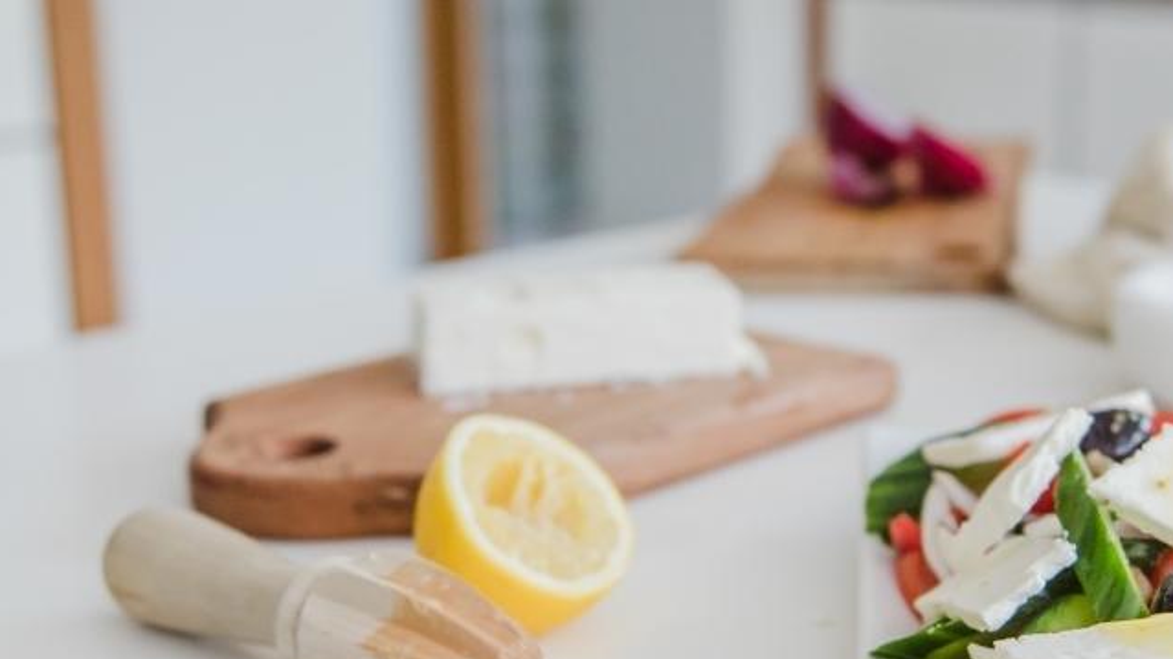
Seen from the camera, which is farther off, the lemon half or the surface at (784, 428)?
The surface at (784, 428)
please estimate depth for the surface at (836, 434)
About 103.1 centimetres
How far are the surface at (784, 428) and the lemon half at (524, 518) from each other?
About 18.4 centimetres
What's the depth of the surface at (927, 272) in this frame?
About 122.7 centimetres
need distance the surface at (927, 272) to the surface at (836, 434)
About 21.4 centimetres
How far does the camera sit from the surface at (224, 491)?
About 90.5 centimetres
